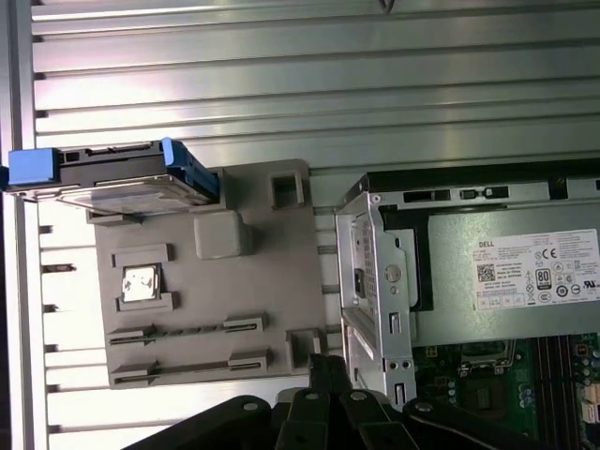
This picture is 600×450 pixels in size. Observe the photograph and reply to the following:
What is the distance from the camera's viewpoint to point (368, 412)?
0.103 meters

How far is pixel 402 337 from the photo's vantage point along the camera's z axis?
0.200 m

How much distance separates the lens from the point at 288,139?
0.380m

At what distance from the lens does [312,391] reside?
116 mm

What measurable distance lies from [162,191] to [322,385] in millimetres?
184

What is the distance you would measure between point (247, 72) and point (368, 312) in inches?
10.53

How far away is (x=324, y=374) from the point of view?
0.454 feet

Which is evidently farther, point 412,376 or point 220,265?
point 220,265

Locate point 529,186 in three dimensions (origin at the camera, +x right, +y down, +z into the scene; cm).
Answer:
(13.1, -2.5, 20.9)

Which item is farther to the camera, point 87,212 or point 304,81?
point 304,81

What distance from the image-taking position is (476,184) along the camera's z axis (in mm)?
209

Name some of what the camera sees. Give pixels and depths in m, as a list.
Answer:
- grey fixture plate (217,300): 0.363 m
- disk (112,179): 0.220 m

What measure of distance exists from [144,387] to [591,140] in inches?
20.33

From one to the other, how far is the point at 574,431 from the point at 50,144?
23.10 inches

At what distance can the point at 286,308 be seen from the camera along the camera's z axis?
36.4 centimetres

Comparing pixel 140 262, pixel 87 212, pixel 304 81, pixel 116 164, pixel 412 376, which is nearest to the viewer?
pixel 412 376

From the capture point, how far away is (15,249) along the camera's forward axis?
370mm

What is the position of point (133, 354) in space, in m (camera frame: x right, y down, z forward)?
(-0.162, 0.122, 0.359)
